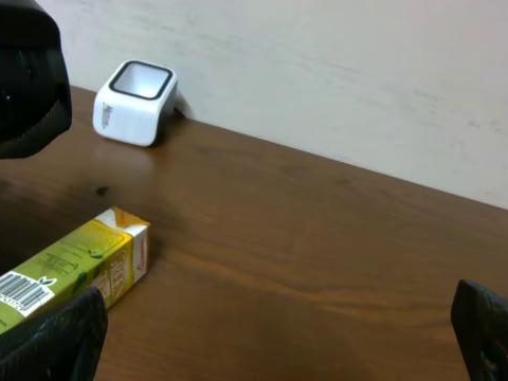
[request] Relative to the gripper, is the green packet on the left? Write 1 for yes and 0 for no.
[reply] 1
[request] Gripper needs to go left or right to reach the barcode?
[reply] left
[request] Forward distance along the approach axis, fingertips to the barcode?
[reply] 8.1 centimeters
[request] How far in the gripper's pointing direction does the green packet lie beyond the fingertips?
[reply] 11.8 centimeters
